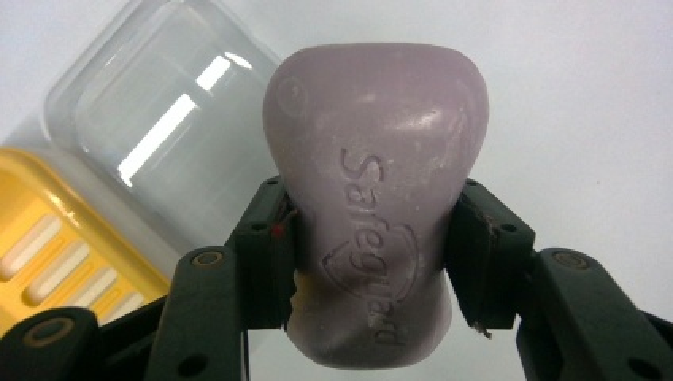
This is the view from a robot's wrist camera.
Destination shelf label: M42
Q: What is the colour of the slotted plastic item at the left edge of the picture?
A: The slotted plastic item is yellow.
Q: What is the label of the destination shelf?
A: The destination shelf label is M42.
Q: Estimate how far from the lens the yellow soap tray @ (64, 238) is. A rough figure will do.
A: 0.16m
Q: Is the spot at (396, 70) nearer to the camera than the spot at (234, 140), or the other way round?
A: The spot at (396, 70)
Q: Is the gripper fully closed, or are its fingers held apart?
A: The gripper is partly open, with its fingers held apart by the object between them.
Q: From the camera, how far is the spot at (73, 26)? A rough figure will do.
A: 0.16m
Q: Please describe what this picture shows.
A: The picture shows a dark gripper holding a bar of soap above a pale surface, with a clear plastic container and a slotted plastic item to the left.
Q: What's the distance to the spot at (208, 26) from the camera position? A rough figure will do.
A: 0.16m
